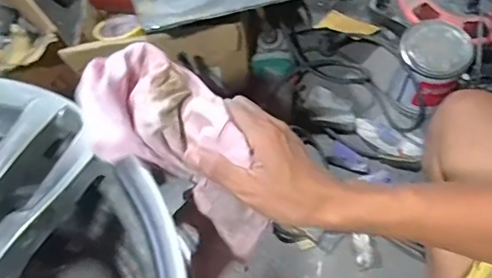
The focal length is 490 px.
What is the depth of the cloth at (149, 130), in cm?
42.9
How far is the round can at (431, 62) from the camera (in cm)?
78.5
